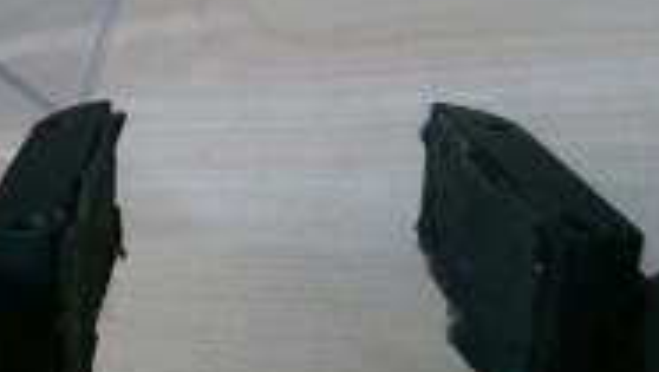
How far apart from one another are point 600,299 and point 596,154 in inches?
3.67

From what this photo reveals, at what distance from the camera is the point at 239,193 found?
189 mm

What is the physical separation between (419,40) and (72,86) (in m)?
0.105

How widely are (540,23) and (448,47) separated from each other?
2.0 cm

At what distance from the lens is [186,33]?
21.6 cm

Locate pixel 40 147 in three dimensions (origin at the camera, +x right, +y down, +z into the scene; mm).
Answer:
(-34, -4, 88)

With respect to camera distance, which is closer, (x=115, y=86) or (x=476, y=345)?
(x=476, y=345)

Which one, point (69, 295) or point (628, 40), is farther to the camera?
point (628, 40)

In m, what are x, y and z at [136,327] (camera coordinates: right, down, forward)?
(-0.047, 0.034, 0.184)

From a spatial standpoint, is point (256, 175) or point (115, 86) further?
point (115, 86)

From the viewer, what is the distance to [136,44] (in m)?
0.222

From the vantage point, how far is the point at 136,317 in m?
0.186

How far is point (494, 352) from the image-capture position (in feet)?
0.284

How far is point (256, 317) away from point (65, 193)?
3.96 inches

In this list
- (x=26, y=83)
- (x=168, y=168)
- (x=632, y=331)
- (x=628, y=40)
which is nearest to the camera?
(x=632, y=331)

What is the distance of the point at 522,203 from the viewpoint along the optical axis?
0.257ft

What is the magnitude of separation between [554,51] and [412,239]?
0.051m

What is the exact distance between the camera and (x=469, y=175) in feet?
0.294

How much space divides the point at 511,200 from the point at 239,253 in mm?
110

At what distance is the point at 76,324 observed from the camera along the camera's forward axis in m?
0.080

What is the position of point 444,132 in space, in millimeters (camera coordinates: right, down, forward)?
(14, -7, 97)

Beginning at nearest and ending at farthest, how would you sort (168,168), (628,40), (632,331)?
(632,331) < (628,40) < (168,168)

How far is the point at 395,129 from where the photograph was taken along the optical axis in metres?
0.180
